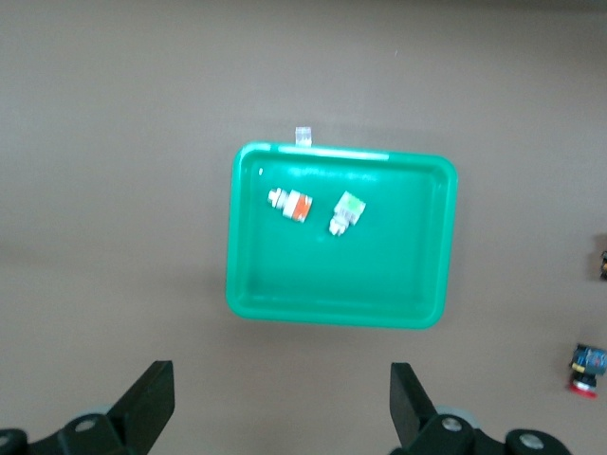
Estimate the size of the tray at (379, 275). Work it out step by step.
Physical size ≈ 33.1 cm
Edge pixels: (229, 227), (451, 242)
Size in pixels = √((451 - 229)² + (242 - 227)²) = 223 px
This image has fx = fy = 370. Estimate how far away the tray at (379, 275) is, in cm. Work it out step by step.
Distance from the camera = focal length × physical size / size in pixels = 370 × 33.1 / 223 = 54.9 cm
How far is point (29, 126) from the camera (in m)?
0.55
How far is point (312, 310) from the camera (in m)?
0.56
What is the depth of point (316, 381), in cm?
60.2
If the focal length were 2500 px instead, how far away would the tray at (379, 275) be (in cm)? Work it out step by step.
Distance from the camera = focal length × physical size / size in pixels = 2500 × 33.1 / 223 = 371.1 cm
